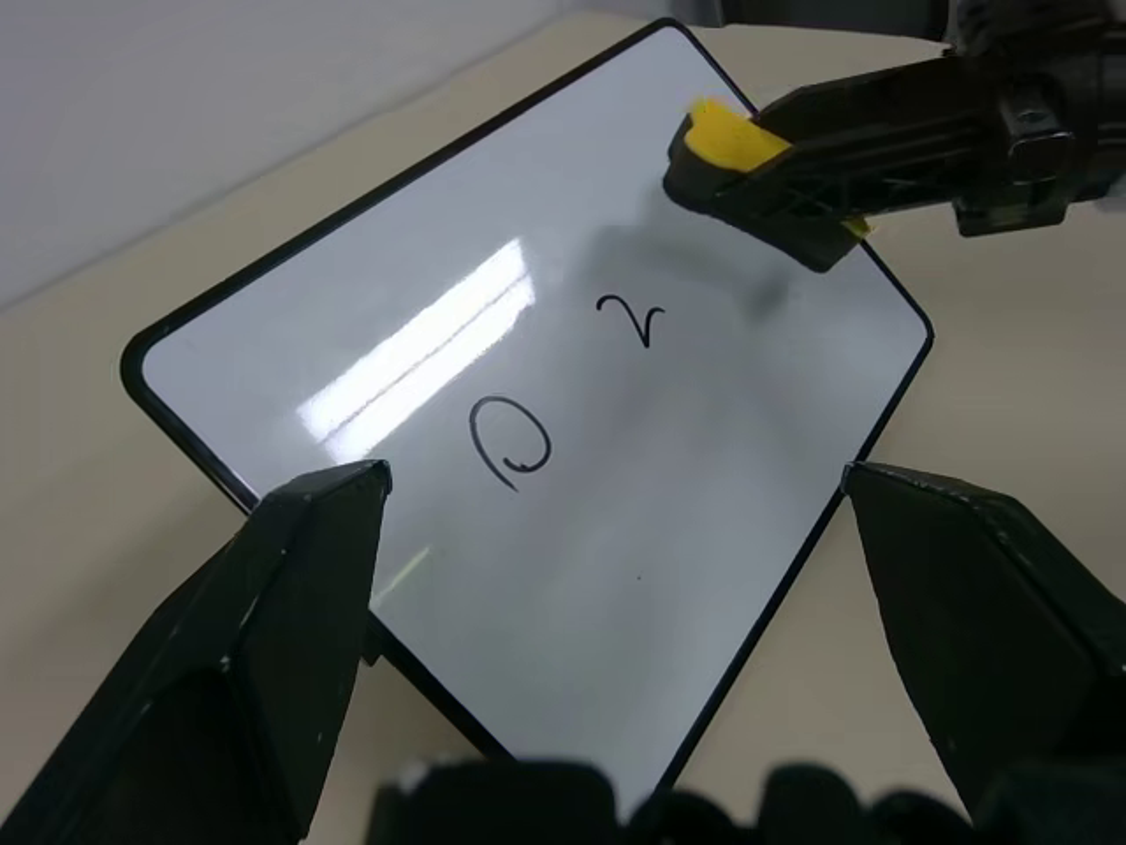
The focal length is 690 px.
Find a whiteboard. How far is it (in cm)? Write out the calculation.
Position in the image: (528, 405)
Endpoints: (384, 185), (773, 609)
Size in pixels = √((773 − 384)² + (609 − 185)²) = 575 px
True size ≈ 19.7 cm
Distance from the camera = focal length × true size / size in pixels = 690 × 19.7 / 575 = 23.6 cm
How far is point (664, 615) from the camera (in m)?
0.227
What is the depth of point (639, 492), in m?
0.236
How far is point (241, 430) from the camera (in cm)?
18.9
